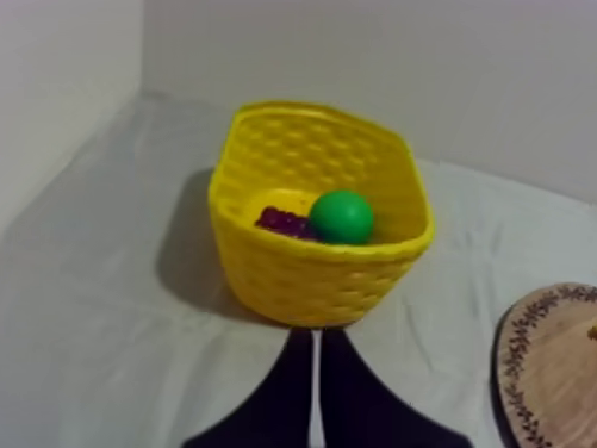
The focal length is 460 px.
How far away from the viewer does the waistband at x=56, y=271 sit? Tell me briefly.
I can't tell, because I don't see any waistband.
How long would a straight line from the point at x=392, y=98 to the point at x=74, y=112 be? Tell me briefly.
About 449mm apart.
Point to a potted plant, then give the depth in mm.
I don't see any potted plant in this image.
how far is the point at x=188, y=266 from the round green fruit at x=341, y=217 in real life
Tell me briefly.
It's about 159mm.
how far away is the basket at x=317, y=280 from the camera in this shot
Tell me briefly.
Approximately 347mm.
